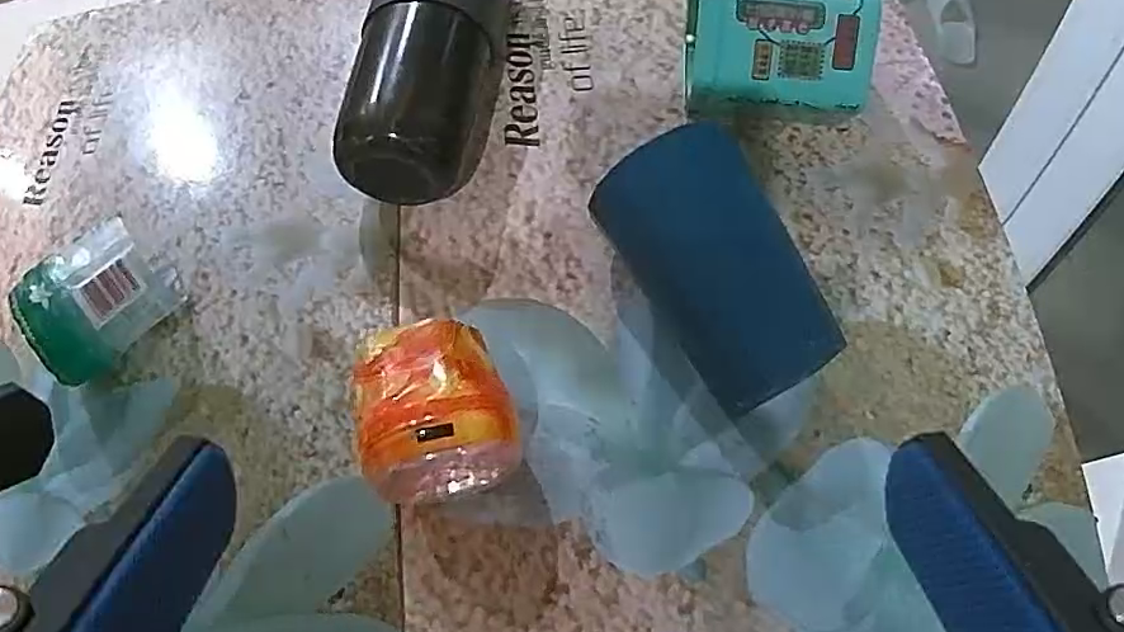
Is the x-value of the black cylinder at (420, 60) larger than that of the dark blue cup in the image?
no

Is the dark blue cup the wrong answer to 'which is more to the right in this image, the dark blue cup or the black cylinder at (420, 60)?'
no

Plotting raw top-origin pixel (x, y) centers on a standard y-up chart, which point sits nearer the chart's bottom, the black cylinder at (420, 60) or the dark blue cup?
the black cylinder

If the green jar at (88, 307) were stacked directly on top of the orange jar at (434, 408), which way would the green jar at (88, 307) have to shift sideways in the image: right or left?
right

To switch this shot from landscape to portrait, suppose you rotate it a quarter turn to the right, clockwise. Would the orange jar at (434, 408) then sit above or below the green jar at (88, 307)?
below

